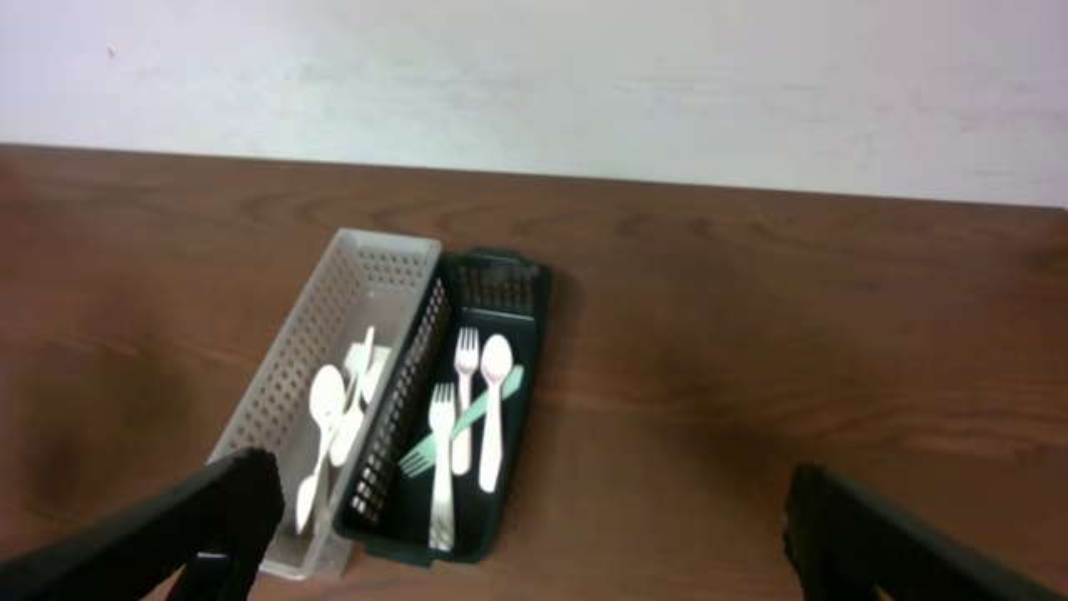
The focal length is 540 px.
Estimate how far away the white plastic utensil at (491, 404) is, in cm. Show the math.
Actual size ≈ 15.4 cm
Edge pixels: (482, 487), (500, 336)
Size in the image = sqrt((500 - 482)^2 + (487 - 336)^2) = 152 px
Distance from the camera = focal length * actual size / size in the image = 540 * 15.4 / 152 = 54.7 cm
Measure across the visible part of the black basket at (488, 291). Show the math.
Actual size ≈ 29.8 cm
Edge pixels: (404, 561), (497, 251)
Size in the image = sqrt((497 - 404)^2 + (561 - 251)^2) = 324 px
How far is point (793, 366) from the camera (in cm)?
57.1
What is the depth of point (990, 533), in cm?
46.5
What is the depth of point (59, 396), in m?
0.60
